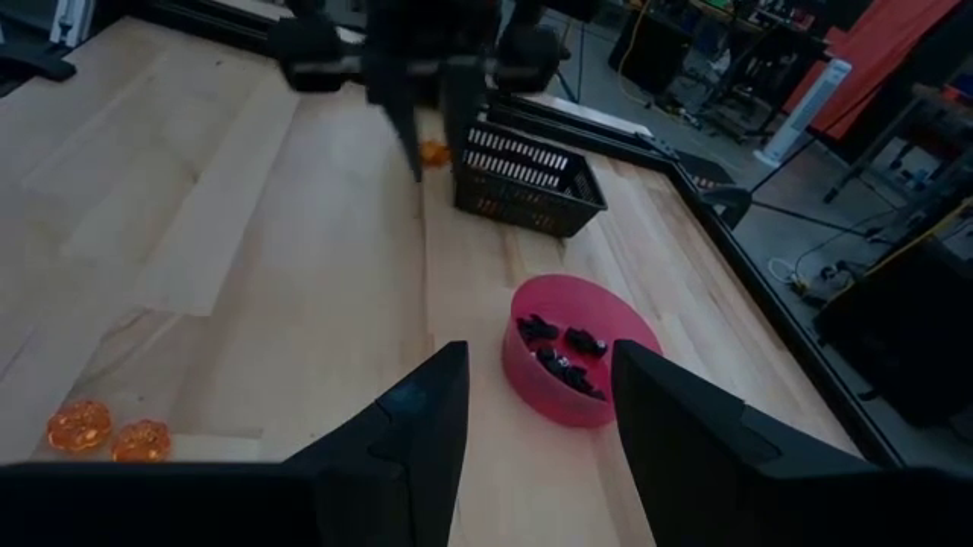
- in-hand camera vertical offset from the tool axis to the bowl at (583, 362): down: 5.7 in
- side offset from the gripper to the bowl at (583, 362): right: 2.4 in
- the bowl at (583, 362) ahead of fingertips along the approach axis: 9.6 in
